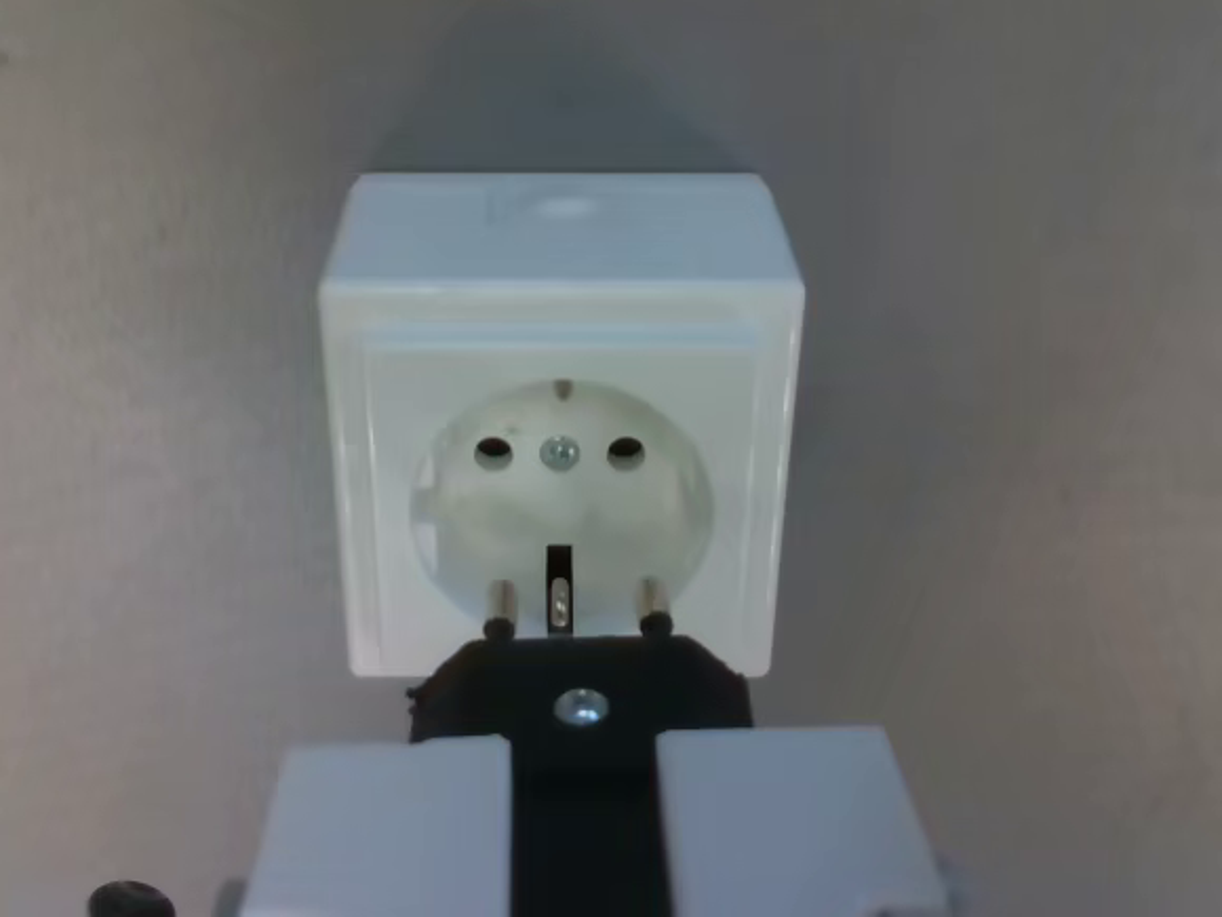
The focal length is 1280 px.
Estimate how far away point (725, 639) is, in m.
0.178
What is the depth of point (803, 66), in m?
0.192
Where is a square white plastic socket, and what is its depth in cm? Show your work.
Pixel: (559, 353)
Endpoints: (331, 424), (791, 424)
Size in the image = 791 − 331 = 460 px
True size ≈ 5.9 cm
Distance from the camera = focal length × true size ÷ size in the image = 1280 × 5.9 ÷ 460 = 16.4 cm
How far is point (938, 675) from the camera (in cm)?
24.4
